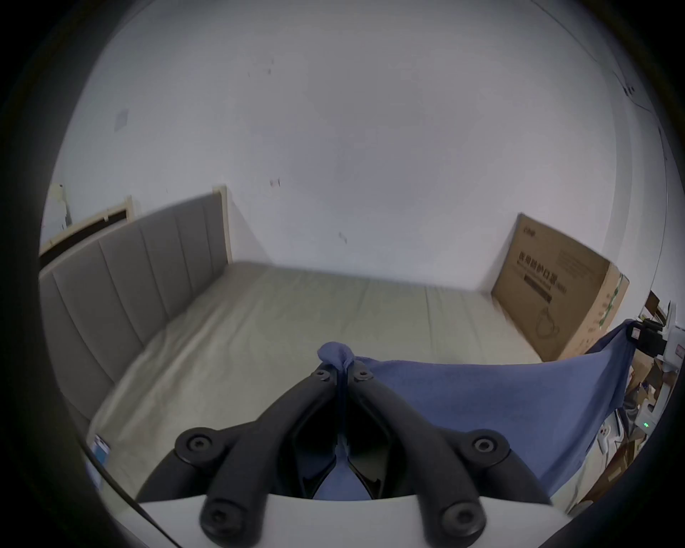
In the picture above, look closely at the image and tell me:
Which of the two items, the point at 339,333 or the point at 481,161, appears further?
the point at 481,161

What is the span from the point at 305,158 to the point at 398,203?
17.65 inches

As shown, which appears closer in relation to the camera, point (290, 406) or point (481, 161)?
point (290, 406)

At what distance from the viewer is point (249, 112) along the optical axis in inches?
25.75

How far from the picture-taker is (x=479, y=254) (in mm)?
916

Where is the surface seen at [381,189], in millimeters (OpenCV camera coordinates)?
(168, -366, 814)

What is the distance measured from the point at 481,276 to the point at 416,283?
0.411m

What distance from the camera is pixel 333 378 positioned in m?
0.087

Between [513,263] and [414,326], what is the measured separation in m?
0.725

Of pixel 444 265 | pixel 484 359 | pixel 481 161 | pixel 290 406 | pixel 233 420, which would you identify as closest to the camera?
pixel 290 406

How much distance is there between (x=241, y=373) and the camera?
0.439m

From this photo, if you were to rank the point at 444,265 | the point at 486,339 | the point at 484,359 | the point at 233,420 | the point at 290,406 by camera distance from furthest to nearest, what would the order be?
the point at 444,265, the point at 486,339, the point at 484,359, the point at 233,420, the point at 290,406

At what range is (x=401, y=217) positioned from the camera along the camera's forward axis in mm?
866

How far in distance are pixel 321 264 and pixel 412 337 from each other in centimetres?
56.2

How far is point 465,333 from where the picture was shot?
2.194ft

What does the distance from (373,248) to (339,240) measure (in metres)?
0.161

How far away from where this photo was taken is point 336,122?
0.685 m

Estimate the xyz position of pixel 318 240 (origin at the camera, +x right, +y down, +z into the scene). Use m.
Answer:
(-0.118, -0.161, 0.939)

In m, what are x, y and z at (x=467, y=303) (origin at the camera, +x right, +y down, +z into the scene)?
(0.612, 0.140, 0.869)

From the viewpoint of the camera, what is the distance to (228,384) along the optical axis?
40.2 centimetres

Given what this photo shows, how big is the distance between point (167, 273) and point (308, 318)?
52.4 centimetres

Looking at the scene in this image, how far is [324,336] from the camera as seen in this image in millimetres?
603

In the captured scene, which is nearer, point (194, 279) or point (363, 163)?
point (194, 279)
